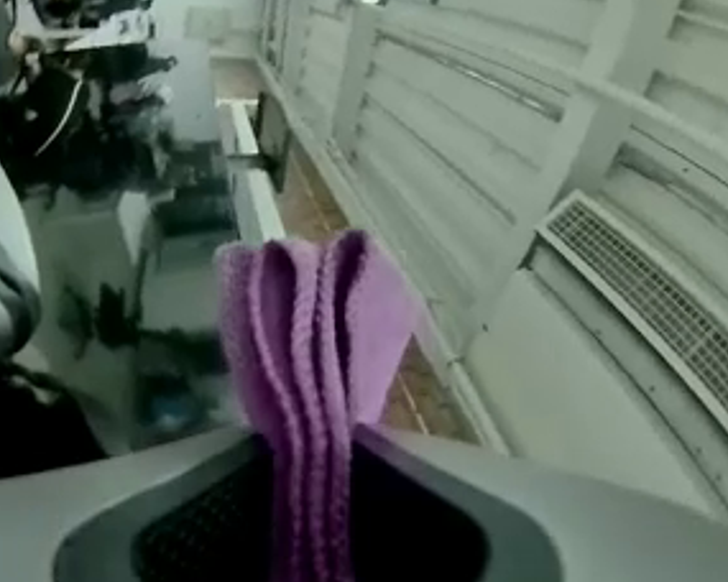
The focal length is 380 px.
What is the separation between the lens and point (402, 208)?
7.688ft

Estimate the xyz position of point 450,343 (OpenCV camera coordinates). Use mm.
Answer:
(343, 208, 1522)

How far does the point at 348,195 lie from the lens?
7.580 feet

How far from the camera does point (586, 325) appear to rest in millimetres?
980

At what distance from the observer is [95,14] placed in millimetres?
2832

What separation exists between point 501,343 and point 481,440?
1.075 ft

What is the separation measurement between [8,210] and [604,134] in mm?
1265

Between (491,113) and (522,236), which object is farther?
(491,113)

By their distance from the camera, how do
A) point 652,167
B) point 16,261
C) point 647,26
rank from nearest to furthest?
1. point 16,261
2. point 647,26
3. point 652,167

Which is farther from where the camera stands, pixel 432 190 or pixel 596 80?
pixel 432 190

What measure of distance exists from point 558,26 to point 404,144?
1.20 metres

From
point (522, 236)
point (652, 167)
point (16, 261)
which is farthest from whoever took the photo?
point (522, 236)

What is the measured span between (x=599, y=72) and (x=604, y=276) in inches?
21.19

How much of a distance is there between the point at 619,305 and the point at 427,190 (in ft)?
4.56

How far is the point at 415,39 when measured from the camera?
1.95 metres

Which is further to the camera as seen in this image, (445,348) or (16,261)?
(445,348)

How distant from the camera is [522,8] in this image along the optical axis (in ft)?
4.10

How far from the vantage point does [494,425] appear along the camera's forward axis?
1.26m

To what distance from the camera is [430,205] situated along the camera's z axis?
206.9 cm

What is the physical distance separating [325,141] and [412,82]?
941mm

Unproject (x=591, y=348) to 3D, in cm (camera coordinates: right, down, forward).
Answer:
(58.8, 15.7, 94.3)

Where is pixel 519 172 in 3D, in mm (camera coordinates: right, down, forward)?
(632, -462, 1456)

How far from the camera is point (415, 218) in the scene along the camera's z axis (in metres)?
2.23
